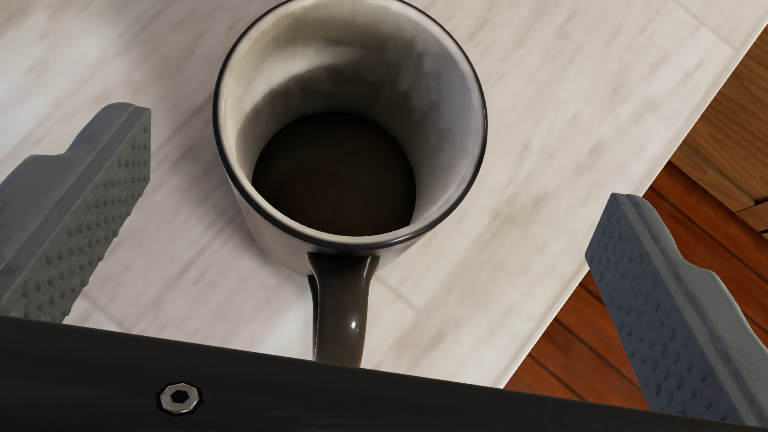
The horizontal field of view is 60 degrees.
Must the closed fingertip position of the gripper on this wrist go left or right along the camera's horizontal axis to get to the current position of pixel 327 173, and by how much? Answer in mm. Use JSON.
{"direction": "left", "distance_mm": 23}

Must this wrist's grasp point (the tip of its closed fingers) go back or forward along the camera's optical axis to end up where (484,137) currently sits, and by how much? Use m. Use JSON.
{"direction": "forward", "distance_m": 0.031}

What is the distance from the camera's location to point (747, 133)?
40.86 inches

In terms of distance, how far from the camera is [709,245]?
4.265ft

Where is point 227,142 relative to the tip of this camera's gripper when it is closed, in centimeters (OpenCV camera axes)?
(-4.3, -1.3, 2.1)

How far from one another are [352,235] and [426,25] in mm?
101

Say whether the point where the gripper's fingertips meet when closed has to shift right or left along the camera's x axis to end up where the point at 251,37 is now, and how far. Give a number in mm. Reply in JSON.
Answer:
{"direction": "left", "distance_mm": 38}

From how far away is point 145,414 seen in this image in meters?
0.067

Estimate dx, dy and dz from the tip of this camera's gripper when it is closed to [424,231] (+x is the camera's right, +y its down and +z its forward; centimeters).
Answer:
(1.2, 1.2, 2.3)

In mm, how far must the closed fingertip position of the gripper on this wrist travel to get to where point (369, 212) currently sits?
113

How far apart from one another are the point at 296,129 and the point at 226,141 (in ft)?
0.319

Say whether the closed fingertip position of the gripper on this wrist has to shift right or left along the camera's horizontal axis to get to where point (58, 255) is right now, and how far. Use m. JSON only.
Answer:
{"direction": "left", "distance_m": 0.054}

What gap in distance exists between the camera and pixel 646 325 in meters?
0.136

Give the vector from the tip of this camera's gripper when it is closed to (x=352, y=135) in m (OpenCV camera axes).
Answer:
(-0.013, -0.027, 0.119)

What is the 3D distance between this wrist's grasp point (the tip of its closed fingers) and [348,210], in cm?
11.3

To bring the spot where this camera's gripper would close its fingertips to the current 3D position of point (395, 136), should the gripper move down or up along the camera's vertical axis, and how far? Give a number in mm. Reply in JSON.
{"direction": "up", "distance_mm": 26}

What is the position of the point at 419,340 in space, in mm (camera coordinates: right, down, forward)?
(15, 51, 276)

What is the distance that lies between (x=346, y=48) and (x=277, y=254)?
3.02 inches

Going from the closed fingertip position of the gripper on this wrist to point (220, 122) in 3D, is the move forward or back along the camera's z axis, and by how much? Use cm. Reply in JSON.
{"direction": "forward", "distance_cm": 2.1}

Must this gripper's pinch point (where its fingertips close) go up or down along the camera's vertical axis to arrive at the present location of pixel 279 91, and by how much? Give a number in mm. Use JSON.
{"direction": "up", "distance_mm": 38}
